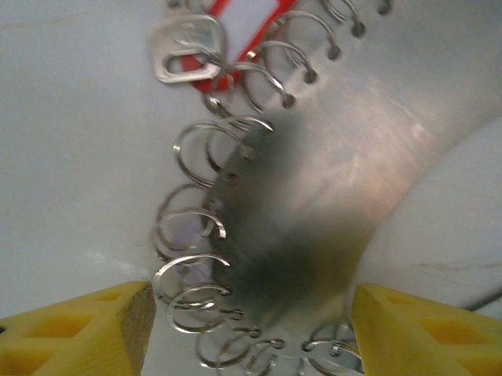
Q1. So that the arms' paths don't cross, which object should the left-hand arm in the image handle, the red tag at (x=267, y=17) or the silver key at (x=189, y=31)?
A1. The silver key.

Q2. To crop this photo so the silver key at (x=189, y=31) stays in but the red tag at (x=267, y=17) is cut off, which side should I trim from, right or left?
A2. Right.

